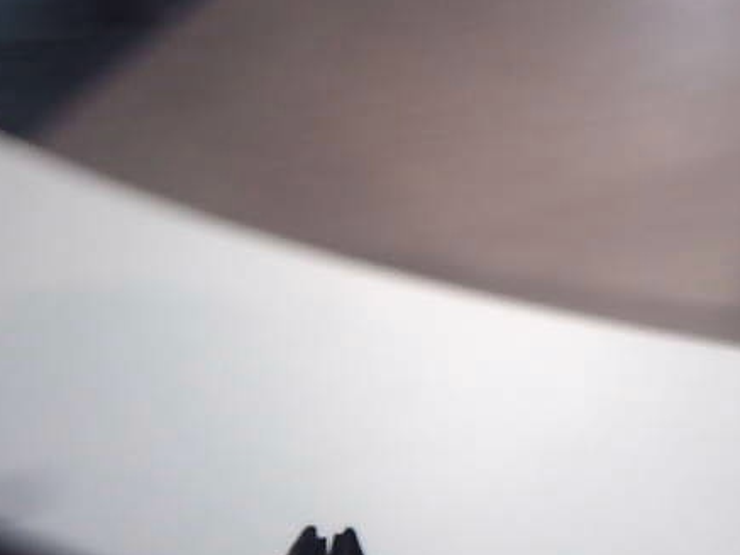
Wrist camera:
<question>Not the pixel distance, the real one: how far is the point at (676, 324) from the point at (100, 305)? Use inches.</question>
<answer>About 43.8 inches</answer>
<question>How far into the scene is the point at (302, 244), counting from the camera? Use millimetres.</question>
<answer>About 1511 millimetres</answer>
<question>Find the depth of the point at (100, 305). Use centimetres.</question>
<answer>About 46.7 centimetres</answer>
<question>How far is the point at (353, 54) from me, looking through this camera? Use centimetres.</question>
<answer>About 191.0 centimetres</answer>
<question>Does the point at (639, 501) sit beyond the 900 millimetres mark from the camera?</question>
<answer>Nope</answer>
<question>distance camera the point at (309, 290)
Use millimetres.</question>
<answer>About 466 millimetres</answer>
